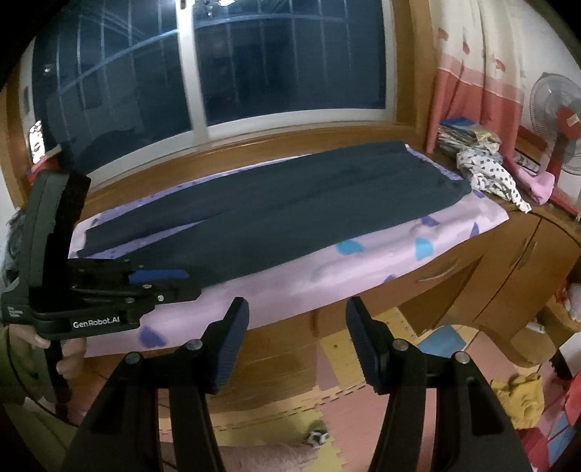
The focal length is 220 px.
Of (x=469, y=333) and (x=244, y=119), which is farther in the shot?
(x=469, y=333)

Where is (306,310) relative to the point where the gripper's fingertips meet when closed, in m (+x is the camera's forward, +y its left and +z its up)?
(0.152, -0.018, -0.052)

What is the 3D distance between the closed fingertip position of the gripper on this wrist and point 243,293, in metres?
0.14

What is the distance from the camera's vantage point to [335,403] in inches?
28.01

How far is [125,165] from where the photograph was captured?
21.54 inches

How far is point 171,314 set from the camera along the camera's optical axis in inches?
9.07

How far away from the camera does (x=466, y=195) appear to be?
0.39 meters

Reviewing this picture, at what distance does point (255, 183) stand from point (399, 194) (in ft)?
0.98

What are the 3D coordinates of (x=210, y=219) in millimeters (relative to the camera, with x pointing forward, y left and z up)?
(384, 148, 42)

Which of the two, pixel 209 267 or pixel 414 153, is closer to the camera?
pixel 209 267

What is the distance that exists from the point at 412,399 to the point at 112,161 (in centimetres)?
84.9

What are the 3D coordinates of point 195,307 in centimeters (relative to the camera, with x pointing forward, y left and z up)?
(23.8, 11.4, -7.7)

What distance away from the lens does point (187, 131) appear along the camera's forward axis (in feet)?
1.82

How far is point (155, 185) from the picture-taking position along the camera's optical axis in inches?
20.18

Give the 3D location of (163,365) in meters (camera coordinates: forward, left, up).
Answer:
(0.063, 0.047, -0.045)

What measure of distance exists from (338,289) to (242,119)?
554 mm

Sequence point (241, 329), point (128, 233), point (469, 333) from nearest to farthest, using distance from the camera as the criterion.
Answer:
1. point (241, 329)
2. point (128, 233)
3. point (469, 333)

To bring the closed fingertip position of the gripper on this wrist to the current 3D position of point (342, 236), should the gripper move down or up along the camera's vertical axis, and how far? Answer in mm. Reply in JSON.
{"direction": "up", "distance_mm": 45}

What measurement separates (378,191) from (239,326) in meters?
0.38

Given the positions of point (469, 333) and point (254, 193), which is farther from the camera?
point (469, 333)

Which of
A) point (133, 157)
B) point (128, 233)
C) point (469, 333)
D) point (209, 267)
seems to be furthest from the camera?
point (469, 333)

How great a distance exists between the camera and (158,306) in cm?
23.4

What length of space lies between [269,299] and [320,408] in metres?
0.75

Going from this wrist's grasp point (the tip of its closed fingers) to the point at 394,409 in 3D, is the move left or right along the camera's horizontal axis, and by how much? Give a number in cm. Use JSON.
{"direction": "right", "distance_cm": 2.7}

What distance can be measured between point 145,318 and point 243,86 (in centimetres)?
61.0

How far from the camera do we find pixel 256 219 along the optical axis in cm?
36.4

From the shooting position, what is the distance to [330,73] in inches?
20.82
